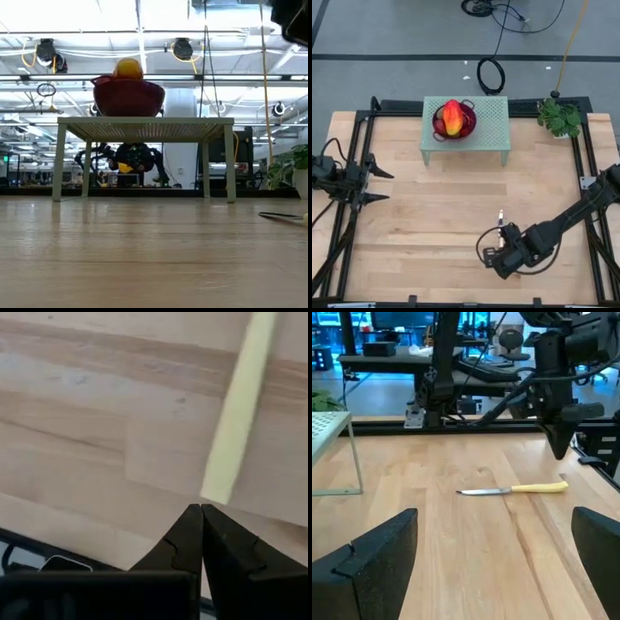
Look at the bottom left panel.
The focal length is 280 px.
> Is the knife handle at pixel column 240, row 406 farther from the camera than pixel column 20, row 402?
no
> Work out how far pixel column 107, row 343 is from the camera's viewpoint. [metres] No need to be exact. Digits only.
0.17
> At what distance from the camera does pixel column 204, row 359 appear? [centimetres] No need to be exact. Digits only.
16
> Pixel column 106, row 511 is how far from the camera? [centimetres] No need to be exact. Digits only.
24
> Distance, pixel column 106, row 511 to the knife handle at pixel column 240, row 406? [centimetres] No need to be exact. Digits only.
14
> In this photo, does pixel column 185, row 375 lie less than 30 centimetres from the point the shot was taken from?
yes
